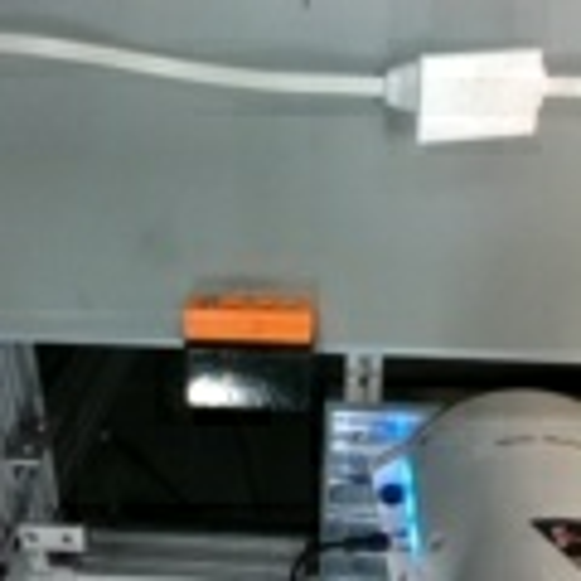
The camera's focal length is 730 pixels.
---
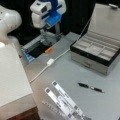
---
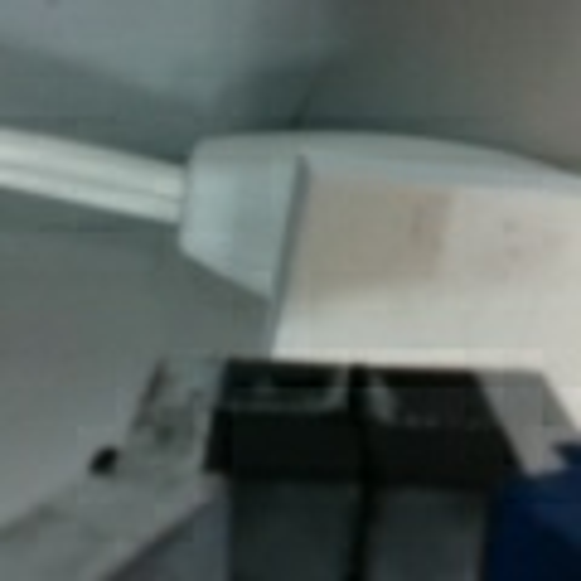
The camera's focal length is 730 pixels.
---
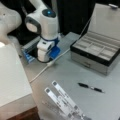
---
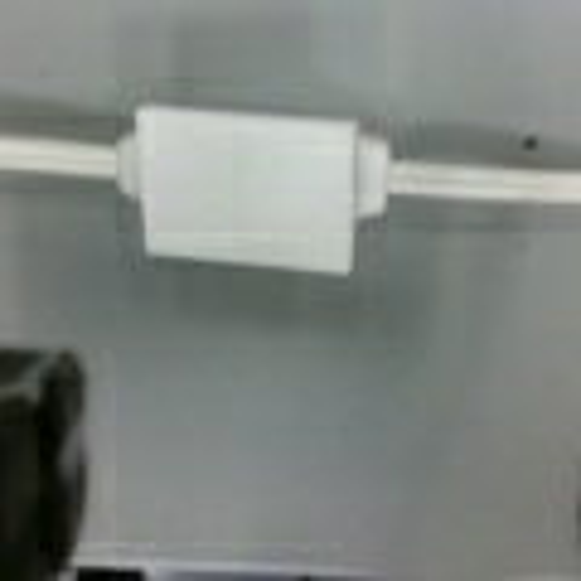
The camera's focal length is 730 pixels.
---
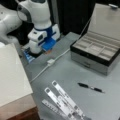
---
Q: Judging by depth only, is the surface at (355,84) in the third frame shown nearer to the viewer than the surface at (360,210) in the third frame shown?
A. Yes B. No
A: B.
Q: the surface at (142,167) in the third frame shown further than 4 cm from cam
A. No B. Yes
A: B.
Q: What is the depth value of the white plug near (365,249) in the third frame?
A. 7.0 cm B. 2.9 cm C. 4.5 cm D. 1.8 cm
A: A.
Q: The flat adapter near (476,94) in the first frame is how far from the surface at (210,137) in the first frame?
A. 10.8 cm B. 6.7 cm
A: A.
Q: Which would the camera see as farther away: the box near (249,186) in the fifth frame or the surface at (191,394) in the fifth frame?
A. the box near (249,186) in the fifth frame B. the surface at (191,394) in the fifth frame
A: B.
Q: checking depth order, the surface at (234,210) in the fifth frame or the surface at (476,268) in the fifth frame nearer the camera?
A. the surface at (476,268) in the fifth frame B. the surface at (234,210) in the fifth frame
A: B.
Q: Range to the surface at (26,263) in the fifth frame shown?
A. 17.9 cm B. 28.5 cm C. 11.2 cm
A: A.
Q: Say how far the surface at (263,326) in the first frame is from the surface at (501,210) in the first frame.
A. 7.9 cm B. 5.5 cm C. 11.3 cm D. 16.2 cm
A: C.
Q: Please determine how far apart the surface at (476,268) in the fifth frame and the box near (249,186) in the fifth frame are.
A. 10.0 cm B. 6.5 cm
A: B.
